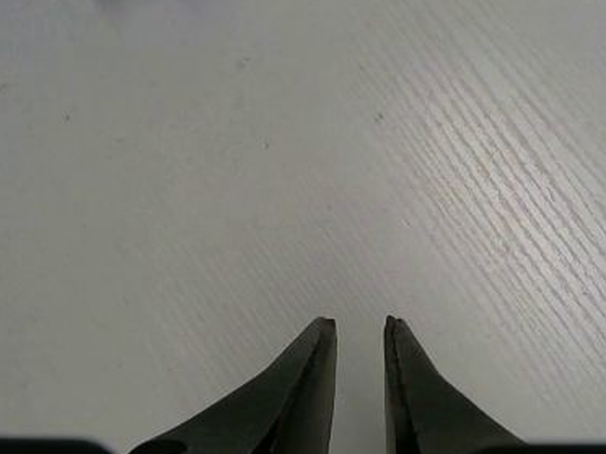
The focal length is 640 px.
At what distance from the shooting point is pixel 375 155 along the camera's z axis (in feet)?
0.939

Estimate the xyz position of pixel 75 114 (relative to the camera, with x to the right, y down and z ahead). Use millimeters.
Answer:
(-108, -53, 326)

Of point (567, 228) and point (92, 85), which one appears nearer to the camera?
point (567, 228)

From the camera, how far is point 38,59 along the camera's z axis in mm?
335

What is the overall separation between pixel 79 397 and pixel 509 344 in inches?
7.80

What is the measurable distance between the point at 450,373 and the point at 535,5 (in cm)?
16.7

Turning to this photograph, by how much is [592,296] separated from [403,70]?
13.0 cm

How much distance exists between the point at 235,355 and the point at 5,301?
0.386 feet

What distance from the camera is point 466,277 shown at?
0.269m

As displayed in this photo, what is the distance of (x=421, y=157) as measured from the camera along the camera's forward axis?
28.1cm

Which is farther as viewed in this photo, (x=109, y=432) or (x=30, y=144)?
(x=30, y=144)

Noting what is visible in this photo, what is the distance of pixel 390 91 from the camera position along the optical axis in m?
0.288

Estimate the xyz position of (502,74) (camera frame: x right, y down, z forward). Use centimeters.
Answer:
(8.8, -6.8, 27.7)

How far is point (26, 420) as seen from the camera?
0.311 m

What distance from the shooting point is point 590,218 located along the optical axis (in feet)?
0.850

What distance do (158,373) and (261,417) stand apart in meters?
0.221

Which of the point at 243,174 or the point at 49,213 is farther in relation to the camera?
the point at 49,213

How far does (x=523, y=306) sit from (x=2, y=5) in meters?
0.293

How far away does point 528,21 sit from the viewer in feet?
0.908

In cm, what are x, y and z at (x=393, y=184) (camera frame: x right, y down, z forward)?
(4.0, -1.9, 28.2)

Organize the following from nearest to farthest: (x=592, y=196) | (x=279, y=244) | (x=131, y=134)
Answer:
(x=592, y=196) < (x=279, y=244) < (x=131, y=134)

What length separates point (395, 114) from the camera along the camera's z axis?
28.6cm

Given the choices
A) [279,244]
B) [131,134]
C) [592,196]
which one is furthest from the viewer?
[131,134]
